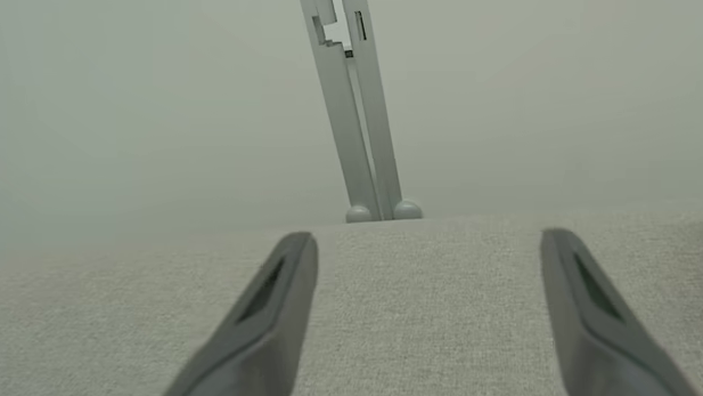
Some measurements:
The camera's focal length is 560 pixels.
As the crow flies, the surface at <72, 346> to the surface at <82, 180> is 58cm.
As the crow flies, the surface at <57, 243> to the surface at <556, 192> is 80cm.
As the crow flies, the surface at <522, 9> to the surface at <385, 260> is 39cm.
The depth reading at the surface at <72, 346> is 39cm.
